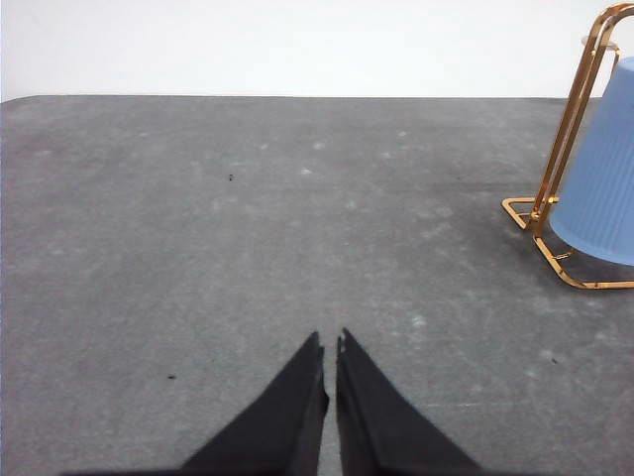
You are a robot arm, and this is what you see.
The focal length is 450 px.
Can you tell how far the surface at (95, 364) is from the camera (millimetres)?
Roughly 257 mm from the viewpoint.
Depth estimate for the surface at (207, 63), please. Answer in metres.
Depth: 0.668 m.
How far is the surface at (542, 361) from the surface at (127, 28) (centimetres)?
About 66.2 cm, straight-line.
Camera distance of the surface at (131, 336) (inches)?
I'd say 10.8 in.
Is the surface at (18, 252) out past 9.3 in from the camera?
Yes
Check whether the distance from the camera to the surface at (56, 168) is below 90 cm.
Yes
